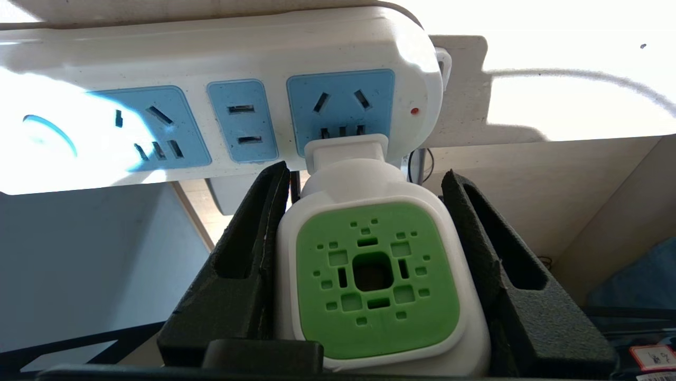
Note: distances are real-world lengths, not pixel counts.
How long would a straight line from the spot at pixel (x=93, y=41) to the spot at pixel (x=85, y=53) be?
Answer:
0.6 cm
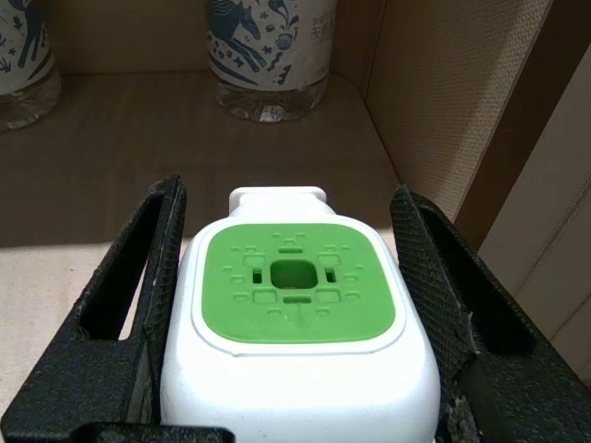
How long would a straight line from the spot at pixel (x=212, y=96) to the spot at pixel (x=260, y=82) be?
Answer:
5.5 cm
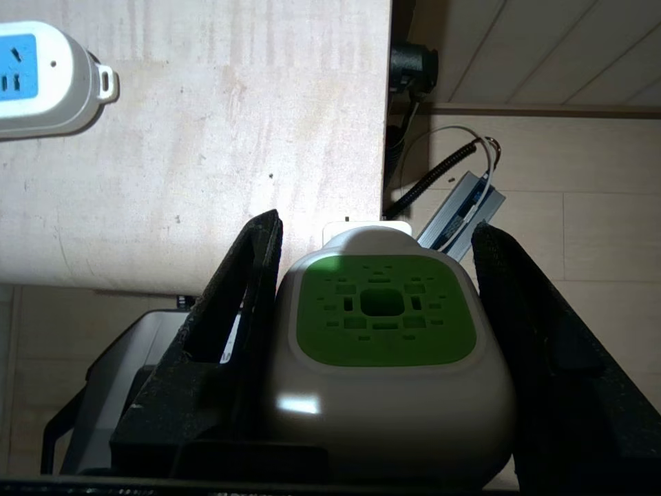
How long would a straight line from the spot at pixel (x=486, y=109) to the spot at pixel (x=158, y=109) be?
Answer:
92.8 cm
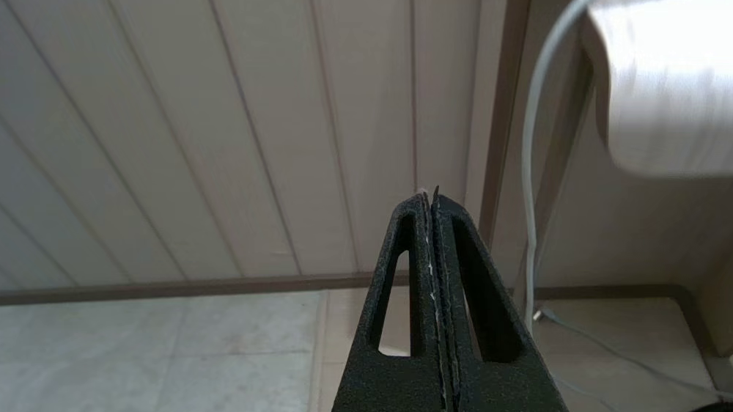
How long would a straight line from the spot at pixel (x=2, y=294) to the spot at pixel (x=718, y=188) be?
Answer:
154.3 cm
